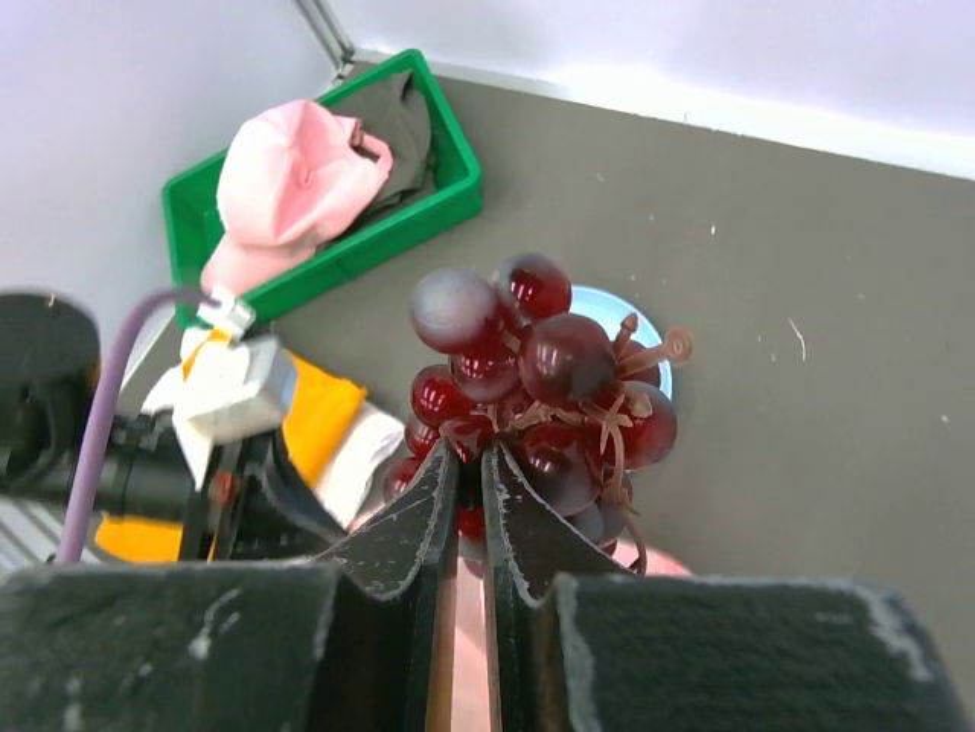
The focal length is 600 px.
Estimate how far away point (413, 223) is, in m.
0.638
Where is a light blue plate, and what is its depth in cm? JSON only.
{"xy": [611, 304], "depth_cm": 55.6}
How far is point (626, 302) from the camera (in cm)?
57.5
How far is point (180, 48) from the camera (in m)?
0.713
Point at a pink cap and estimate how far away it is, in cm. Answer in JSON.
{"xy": [296, 183], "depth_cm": 62.0}
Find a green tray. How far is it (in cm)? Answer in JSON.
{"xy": [194, 229], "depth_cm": 76.0}
